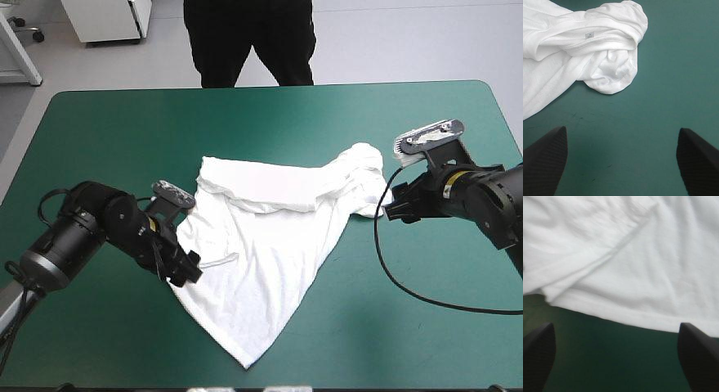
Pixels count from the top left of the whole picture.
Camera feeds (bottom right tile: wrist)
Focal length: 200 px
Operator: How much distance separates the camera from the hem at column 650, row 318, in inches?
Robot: Looks like 9.6 inches.
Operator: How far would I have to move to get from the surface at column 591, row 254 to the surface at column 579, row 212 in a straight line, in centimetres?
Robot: They're about 4.5 centimetres apart.
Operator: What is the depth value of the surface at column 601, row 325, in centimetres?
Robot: Estimated at 24.0 centimetres.
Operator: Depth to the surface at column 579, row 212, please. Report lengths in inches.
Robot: Roughly 8.2 inches.
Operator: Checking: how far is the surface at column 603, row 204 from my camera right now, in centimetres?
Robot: The camera is 21.2 centimetres from the surface at column 603, row 204.
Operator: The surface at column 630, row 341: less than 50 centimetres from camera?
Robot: Yes
